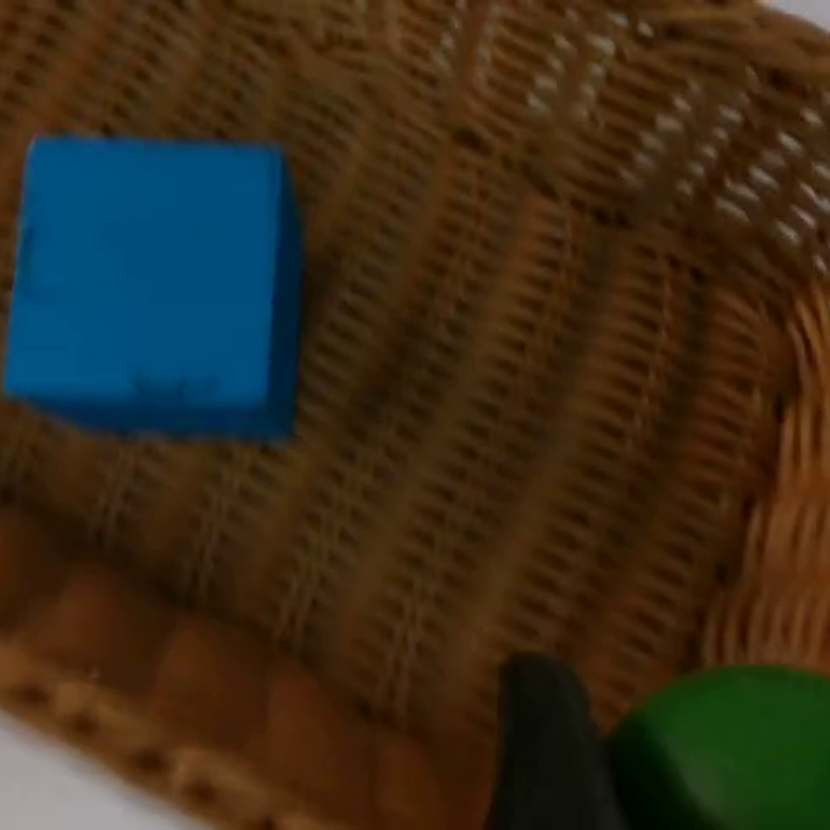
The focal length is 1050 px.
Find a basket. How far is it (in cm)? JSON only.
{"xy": [611, 396], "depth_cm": 25.6}
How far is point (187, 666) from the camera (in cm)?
21.8
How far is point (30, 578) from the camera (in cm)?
22.2
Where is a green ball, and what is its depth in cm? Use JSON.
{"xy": [742, 747], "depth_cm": 10.8}
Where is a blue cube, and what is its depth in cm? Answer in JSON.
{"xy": [158, 272], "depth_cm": 20.5}
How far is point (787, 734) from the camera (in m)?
0.108
